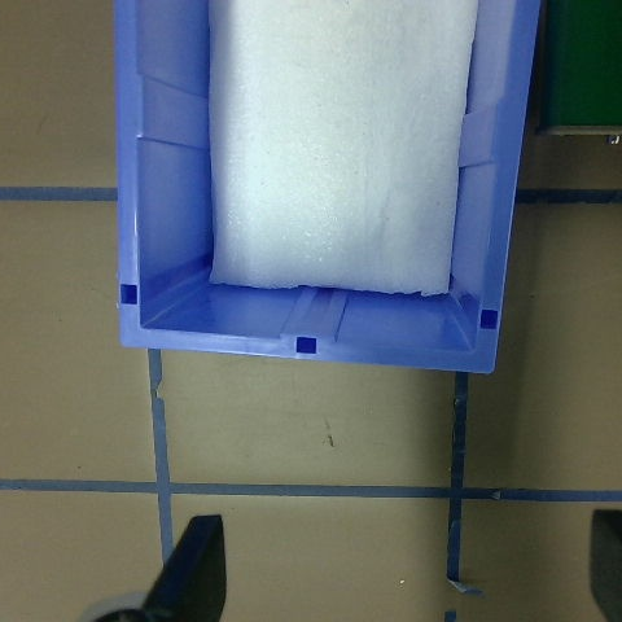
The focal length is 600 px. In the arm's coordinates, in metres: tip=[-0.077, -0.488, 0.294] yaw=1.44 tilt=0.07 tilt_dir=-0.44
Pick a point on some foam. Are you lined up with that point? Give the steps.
Foam: at (340, 93)
Where the gripper would land: (387, 366)
Error right in the picture ≈ -0.025 m
Error up in the picture ≈ 0.154 m
Picture right, in the arm's axes = (cos(yaw), sin(yaw)) = (cos(1.44), sin(1.44)) = (0.130, 0.991)
Picture up, in the arm's axes = (-sin(yaw), cos(yaw)) = (-0.991, 0.130)
Move = error right * picture right + error up * picture up = -0.025 * (0.130, 0.991) + 0.154 * (-0.991, 0.130) = (-0.156, -0.005) m
Goal = tip + move = (-0.077, -0.488) + (-0.156, -0.005) = (-0.233, -0.493) m
Length of the move = sqrt((-0.156)^2 + (-0.005)^2) = 0.156 m
Lined up (within 0.02 m)? 0.156 >= 0.02, so no
